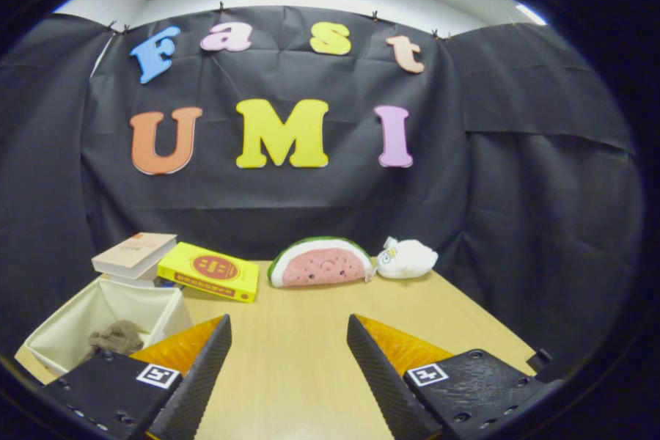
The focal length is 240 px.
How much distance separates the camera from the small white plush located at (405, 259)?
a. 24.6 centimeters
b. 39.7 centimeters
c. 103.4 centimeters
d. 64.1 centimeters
d. 64.1 centimeters
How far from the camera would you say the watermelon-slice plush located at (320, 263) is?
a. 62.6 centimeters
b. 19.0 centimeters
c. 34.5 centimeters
a. 62.6 centimeters
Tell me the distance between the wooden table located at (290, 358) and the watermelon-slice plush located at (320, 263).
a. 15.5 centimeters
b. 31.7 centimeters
b. 31.7 centimeters
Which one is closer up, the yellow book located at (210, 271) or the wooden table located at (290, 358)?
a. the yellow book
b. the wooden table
b. the wooden table
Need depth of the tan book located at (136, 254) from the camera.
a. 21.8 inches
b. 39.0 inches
a. 21.8 inches
